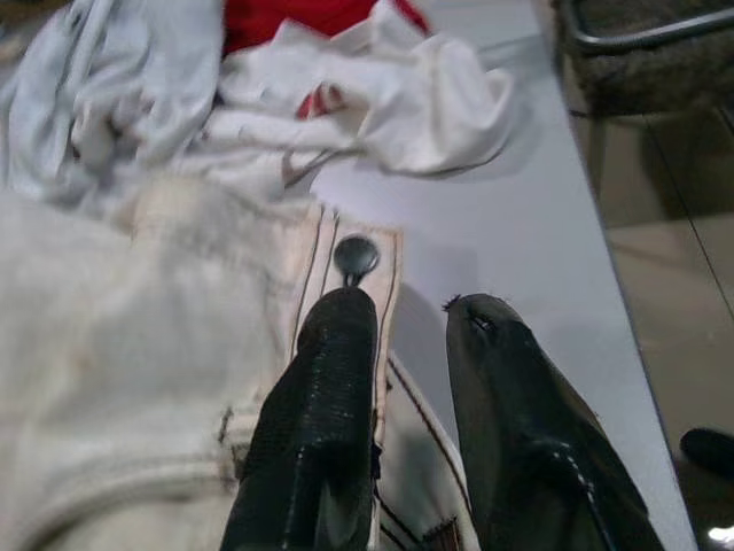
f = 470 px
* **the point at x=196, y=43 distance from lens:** 13.6 inches
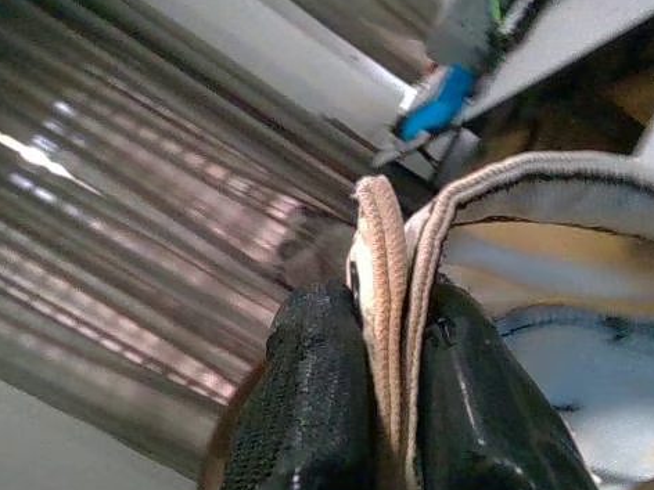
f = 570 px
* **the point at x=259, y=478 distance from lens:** 2.2 inches
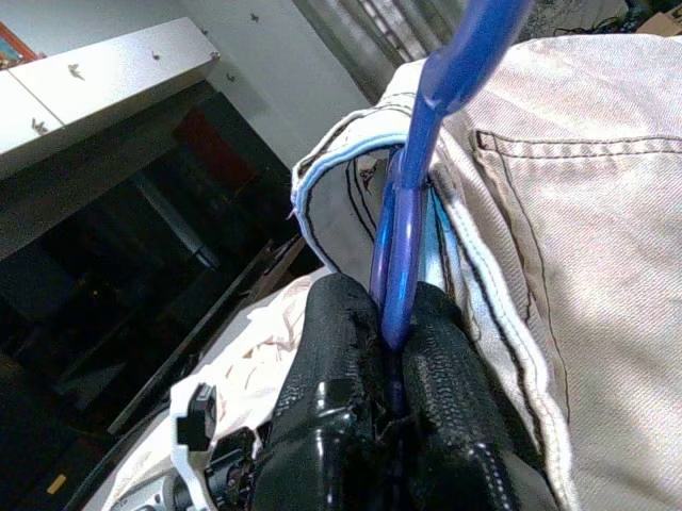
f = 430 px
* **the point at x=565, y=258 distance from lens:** 5.2 inches
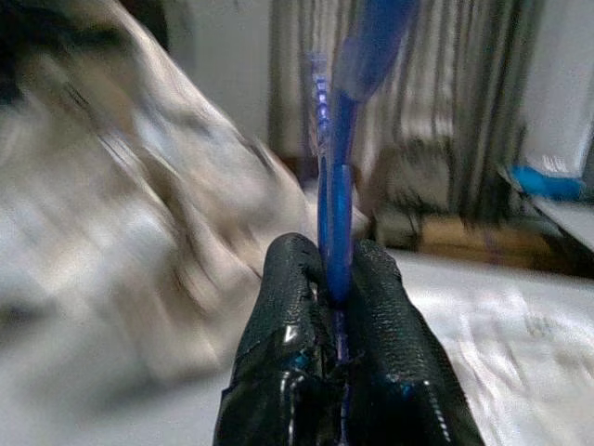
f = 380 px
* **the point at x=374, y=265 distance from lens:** 3.1 inches
